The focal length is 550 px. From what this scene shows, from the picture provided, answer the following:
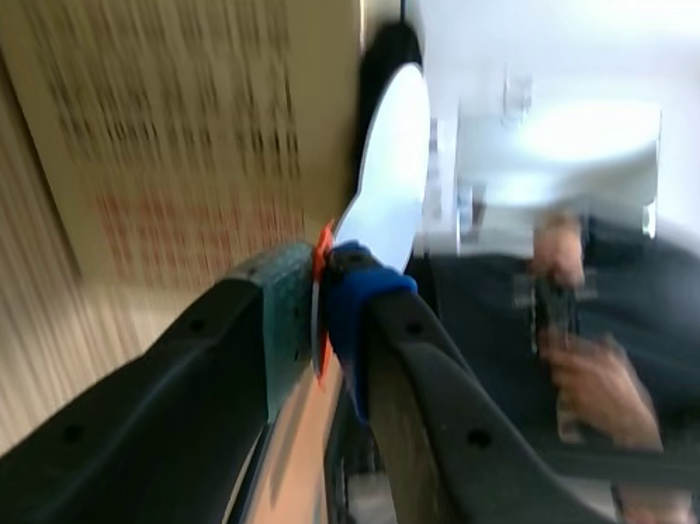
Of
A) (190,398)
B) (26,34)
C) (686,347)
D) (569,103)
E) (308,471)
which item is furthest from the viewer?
(569,103)

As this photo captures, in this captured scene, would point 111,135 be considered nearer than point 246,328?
No

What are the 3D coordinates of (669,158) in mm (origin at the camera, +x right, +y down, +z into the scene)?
(1432, -466, 2373)

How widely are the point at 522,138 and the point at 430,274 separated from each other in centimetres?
190.4

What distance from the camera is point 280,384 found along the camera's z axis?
10.3cm

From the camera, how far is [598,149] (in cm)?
258.9

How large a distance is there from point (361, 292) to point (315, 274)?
0.070 feet

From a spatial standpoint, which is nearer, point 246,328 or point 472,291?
point 246,328

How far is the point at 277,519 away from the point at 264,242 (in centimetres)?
41.7

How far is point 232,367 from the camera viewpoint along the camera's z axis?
0.272ft

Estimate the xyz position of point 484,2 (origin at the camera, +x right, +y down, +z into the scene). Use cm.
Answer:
(51.2, -99.4, 204.4)

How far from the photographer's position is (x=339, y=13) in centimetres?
12.9

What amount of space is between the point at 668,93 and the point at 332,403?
7.789ft

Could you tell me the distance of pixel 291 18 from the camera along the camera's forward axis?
13.2 cm

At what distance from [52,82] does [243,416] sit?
4.68 inches

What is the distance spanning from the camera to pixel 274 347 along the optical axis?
9.7 cm

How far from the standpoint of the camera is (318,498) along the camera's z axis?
71.3 centimetres

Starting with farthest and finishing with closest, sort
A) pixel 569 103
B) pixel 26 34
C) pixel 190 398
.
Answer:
pixel 569 103
pixel 26 34
pixel 190 398

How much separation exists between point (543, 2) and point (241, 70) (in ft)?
7.247

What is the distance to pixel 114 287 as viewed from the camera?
199mm

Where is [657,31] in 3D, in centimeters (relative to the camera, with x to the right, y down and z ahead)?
(122.6, -92.1, 209.9)

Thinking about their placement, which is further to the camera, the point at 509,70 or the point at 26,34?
the point at 509,70

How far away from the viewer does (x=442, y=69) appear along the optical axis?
2551 millimetres
